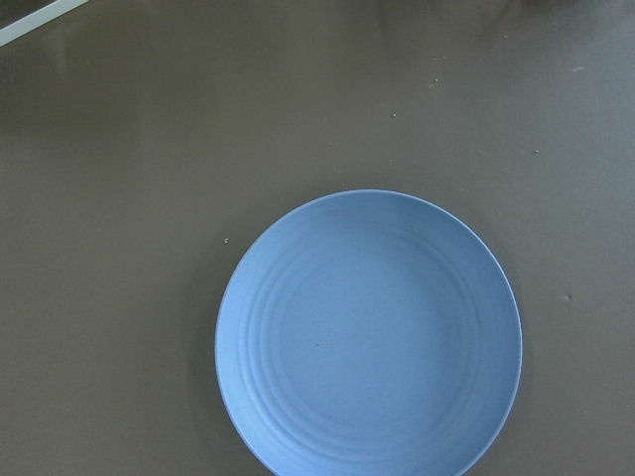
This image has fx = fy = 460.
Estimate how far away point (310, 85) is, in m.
0.375
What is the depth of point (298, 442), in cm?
33.3
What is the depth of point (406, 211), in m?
0.352
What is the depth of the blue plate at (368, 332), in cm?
34.3
